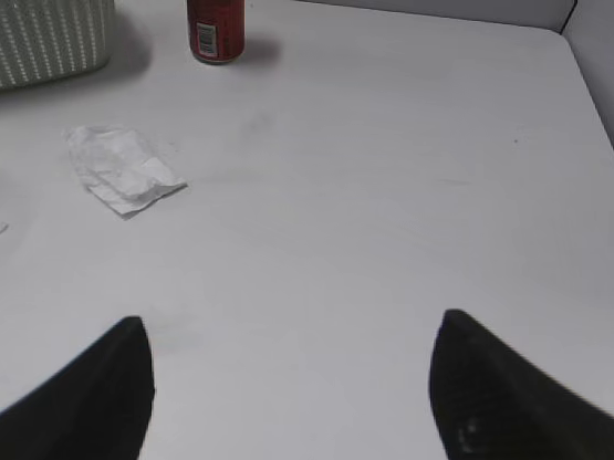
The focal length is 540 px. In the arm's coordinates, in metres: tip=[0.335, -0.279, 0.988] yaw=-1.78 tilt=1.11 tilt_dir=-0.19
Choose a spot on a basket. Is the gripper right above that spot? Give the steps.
Basket: at (4, 44)
Going straight down, the gripper lands: below the image
Offset right in the image ≈ -0.228 m
Offset up in the image ≈ 0.344 m
Image right, in the arm's axes = (cos(yaw), sin(yaw)) = (cos(-1.78), sin(-1.78)) = (-0.208, -0.978)
Image up, in the arm's axes = (-sin(yaw), cos(yaw)) = (0.978, -0.208)
Move = offset right * image right + offset up * image up = -0.228 * (-0.208, -0.978) + 0.344 * (0.978, -0.208) = (0.384, 0.151) m
Target = tip + move = (0.335, -0.279) + (0.384, 0.151) = (0.719, -0.128) m
Length of the move = sqrt(0.384^2 + 0.151^2) = 0.413 m
Lined up (within 0.02 m)? 0.413 >= 0.02, so no
